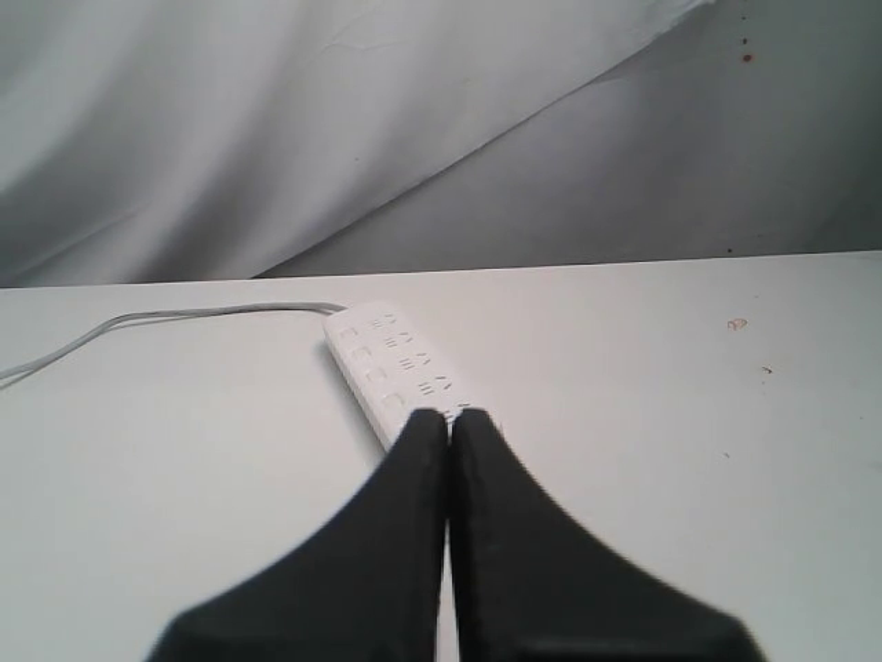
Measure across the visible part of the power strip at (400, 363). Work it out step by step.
Real size ~ 7.5 cm
Edges: (352, 391), (433, 346)
Size in the image = sqrt((433 - 352)**2 + (391 - 346)**2) = 93 px
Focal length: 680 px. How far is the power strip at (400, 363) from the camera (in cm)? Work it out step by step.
Depth = focal length * real size / size in the image = 680 * 7.5 / 93 = 54.8 cm
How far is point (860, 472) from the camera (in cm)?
39.0
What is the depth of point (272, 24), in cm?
91.2
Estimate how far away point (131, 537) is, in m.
0.429
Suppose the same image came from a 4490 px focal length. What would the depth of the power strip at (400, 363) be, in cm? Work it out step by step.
Depth = focal length * real size / size in the image = 4490 * 7.5 / 93 = 362.1 cm
